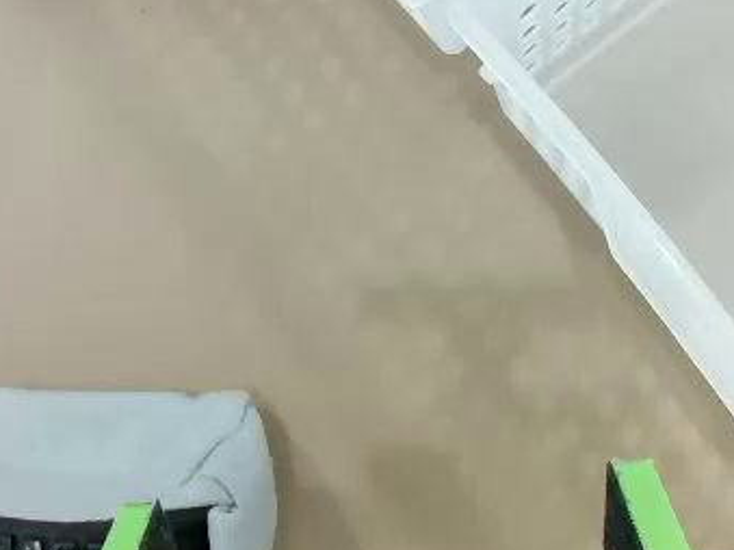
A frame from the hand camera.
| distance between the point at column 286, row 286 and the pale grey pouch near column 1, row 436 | 12 cm |
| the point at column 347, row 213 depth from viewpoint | 26 cm |
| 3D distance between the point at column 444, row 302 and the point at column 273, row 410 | 7 cm |
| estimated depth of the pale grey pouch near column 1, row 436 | 27 cm |
